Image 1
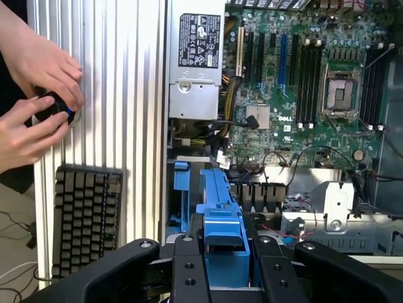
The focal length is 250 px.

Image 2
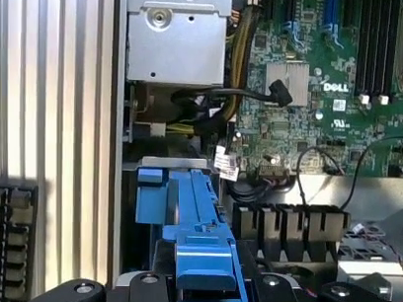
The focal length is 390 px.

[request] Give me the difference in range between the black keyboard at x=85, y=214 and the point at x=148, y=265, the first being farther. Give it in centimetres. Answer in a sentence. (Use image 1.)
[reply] The camera's distance to the black keyboard at x=85, y=214 is greater than its distance to the point at x=148, y=265 by 37.6 centimeters.
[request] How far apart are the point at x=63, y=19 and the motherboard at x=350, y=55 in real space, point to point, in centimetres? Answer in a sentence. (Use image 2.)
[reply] The Euclidean distance from the point at x=63, y=19 to the motherboard at x=350, y=55 measures 30.2 centimeters.
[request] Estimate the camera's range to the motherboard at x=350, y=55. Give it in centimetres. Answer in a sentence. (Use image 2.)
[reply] Measured from the camera, the motherboard at x=350, y=55 is 41.5 centimeters away.
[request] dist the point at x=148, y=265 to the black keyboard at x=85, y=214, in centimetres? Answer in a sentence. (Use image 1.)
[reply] A straight line from the point at x=148, y=265 to the black keyboard at x=85, y=214 would be 43.2 centimeters long.
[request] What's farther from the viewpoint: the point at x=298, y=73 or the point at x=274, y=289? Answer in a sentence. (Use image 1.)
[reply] Given the point at x=298, y=73 and the point at x=274, y=289, the farther one from the lens is the point at x=298, y=73.
